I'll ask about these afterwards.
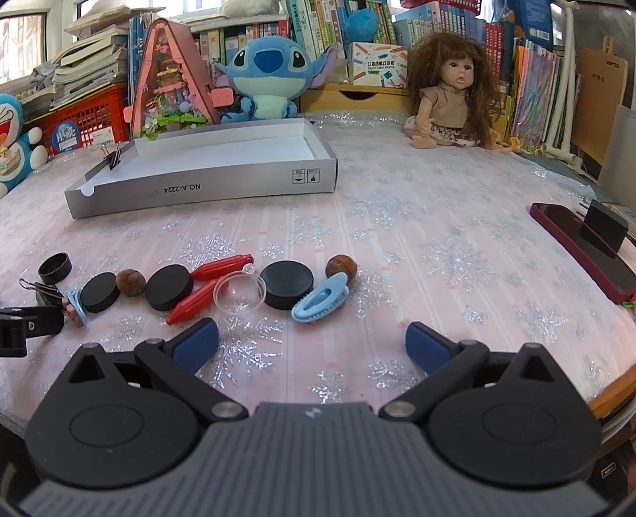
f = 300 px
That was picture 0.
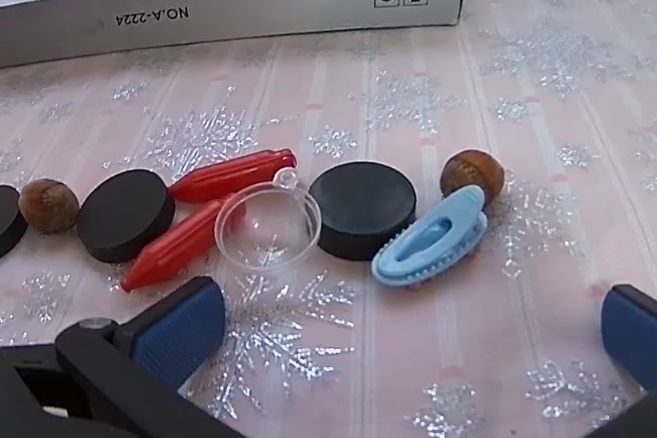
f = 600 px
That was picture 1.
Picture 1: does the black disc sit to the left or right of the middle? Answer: left
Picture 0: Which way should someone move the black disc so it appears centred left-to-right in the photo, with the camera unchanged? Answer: right
